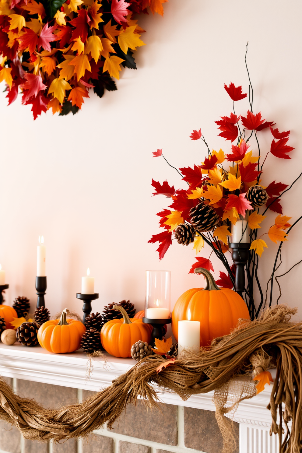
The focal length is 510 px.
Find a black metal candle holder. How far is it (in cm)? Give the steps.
Pixel: (240, 264)
Opposite edges: (239, 242), (242, 298)
Apparent size = sqrt((242 - 239)^2 + (298 - 242)^2) = 56 px
Physical size ≈ 17.1 cm
Distance from the camera = focal length * physical size / apparent size = 510 * 17.1 / 56 = 155.7 cm
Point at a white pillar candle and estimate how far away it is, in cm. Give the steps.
Pixel: (188, 335)
Opposite edges: (187, 349), (189, 309)
Apparent size = sqrt((189 - 187)^2 + (349 - 309)^2) = 40 px
Physical size ≈ 11.2 cm
Distance from the camera = focal length * physical size / apparent size = 510 * 11.2 / 40 = 142.8 cm
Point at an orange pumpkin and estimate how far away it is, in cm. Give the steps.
Pixel: (210, 309)
Opposite edges: (173, 310), (247, 308)
Apparent size = sqrt((247 - 173)^2 + (310 - 308)^2) = 74 px
Physical size ≈ 21.6 cm
Distance from the camera = focal length * physical size / apparent size = 510 * 21.6 / 74 = 148.9 cm
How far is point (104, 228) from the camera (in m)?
1.94
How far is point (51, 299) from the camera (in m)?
2.05
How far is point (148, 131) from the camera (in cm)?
187.8
